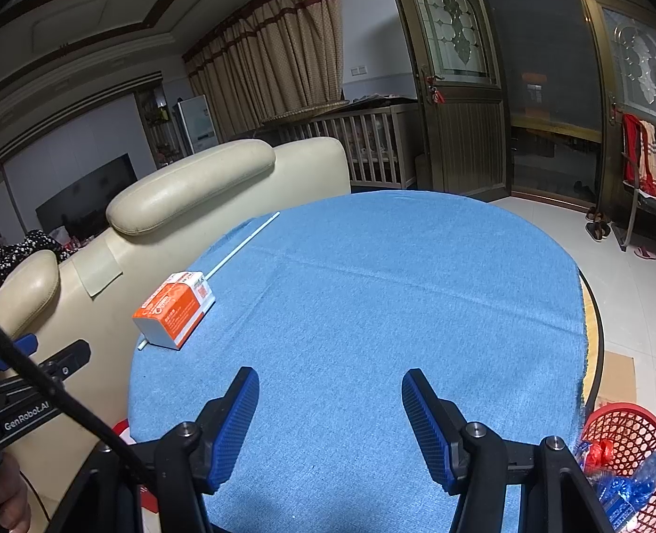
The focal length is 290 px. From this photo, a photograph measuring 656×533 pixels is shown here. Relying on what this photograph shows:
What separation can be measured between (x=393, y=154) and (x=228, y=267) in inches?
76.27

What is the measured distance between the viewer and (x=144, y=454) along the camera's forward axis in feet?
0.203

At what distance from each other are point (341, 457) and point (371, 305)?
248 millimetres

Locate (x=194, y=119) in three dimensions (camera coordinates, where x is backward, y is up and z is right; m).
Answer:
(-3.771, 2.349, -2.055)

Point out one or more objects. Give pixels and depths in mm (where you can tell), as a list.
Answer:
- thin white stick [243, 246]: 752 mm
- red mesh basket [636, 440]
- blue cloth [393, 303]: 445 mm
- cream leather sofa [182, 199]: 691 mm

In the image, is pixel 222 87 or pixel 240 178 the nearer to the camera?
pixel 240 178

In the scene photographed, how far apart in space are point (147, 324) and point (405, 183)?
2.233 metres

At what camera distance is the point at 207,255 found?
0.763 meters

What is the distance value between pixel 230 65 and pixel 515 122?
3674 millimetres

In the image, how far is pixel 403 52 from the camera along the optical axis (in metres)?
2.151

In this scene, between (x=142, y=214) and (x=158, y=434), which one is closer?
(x=158, y=434)

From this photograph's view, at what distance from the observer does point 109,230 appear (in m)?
0.631

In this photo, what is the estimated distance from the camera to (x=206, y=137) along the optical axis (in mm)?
3968

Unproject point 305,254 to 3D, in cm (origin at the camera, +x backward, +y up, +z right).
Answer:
(-63.9, 2.7, -5.0)

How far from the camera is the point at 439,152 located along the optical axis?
189.2 cm

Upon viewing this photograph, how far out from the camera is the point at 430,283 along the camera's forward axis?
1.535 feet

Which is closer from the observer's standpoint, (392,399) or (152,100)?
(392,399)

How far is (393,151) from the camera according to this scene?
2179 millimetres
